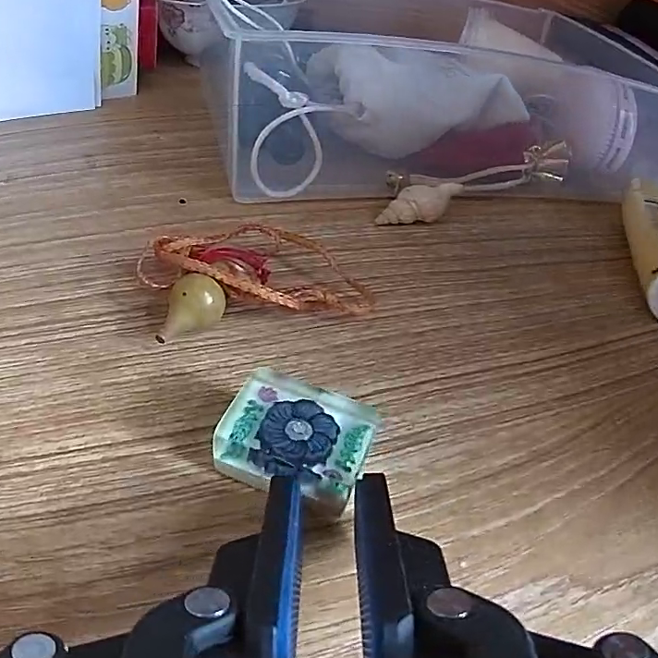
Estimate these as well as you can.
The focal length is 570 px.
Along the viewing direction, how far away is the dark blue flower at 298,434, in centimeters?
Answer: 12.8
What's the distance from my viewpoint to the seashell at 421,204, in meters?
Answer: 0.222
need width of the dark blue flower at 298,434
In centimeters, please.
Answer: 1.7
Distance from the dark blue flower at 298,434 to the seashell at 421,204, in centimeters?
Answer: 13.0
